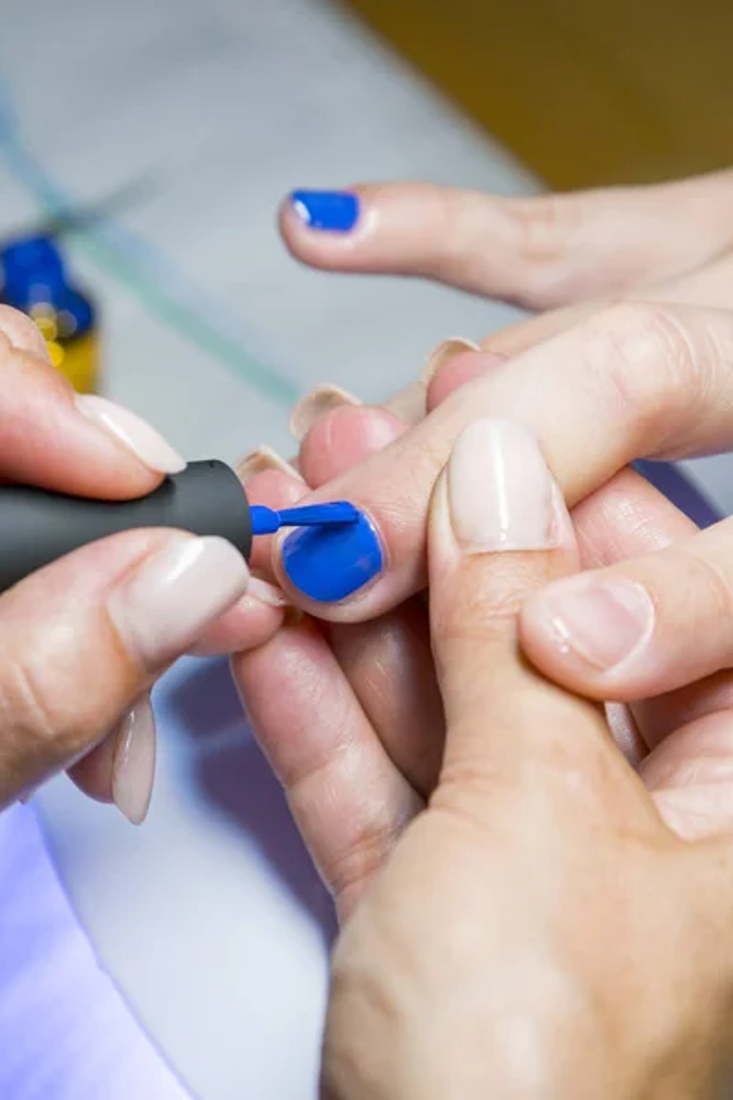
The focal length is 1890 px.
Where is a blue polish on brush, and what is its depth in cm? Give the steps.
Location: (301, 516)
Edge pixels: (251, 521), (360, 512)
Apparent span = √((360 − 251)² + (521 − 512)²) = 109 px
True span ≈ 1.4 cm
Depth = focal length × true span / apparent span = 1890 × 1.4 / 109 = 24.3 cm
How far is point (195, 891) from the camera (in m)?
0.286
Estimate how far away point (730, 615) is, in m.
0.240
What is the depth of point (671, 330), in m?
0.275
